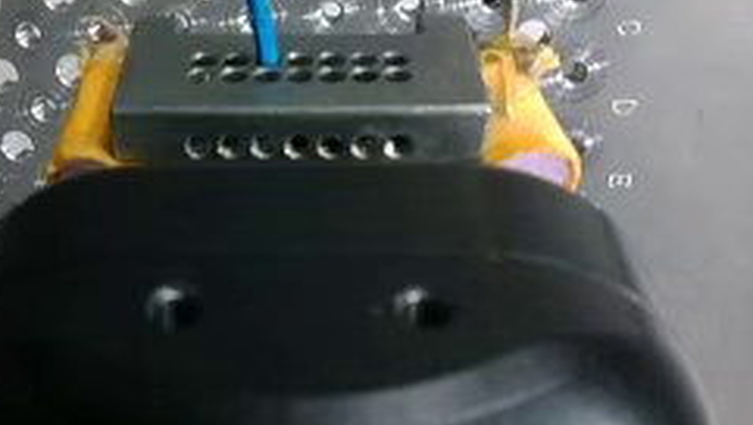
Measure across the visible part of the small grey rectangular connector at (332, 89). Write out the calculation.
True span ≈ 4.7 cm
Endpoints: (120, 89), (485, 89)
Apparent span = 485 − 120 = 365 px
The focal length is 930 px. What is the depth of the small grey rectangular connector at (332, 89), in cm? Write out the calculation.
Depth = focal length × true span ÷ apparent span = 930 × 4.7 ÷ 365 = 12.0 cm
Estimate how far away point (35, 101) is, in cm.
25.9
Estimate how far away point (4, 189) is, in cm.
27.1
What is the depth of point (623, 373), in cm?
7.4
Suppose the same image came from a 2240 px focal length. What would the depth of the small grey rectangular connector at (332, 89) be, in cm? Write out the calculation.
Depth = focal length × true span ÷ apparent span = 2240 × 4.7 ÷ 365 = 28.8 cm
